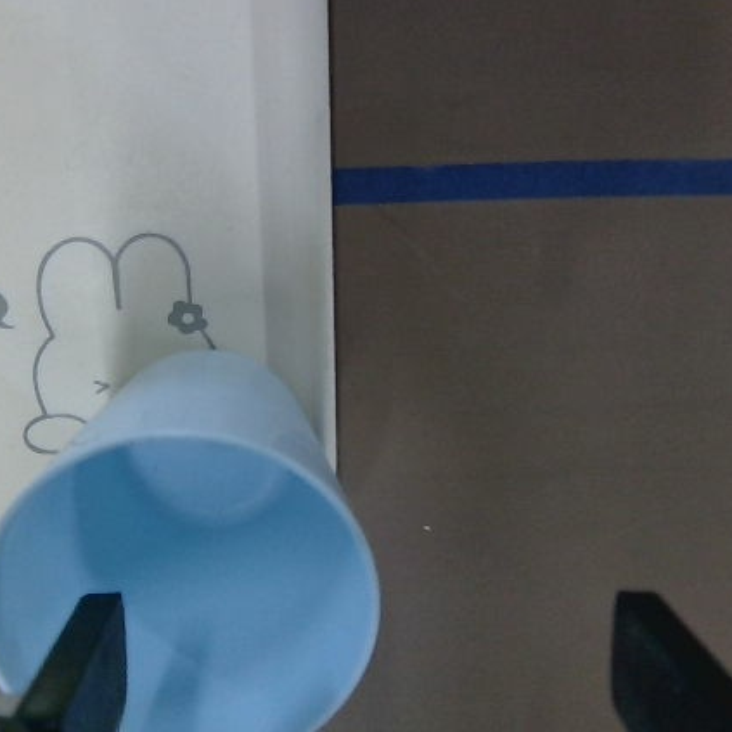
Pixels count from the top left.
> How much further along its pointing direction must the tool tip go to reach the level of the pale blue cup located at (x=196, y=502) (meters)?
0.078 m
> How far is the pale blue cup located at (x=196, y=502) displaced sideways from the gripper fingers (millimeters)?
Left: 48 mm
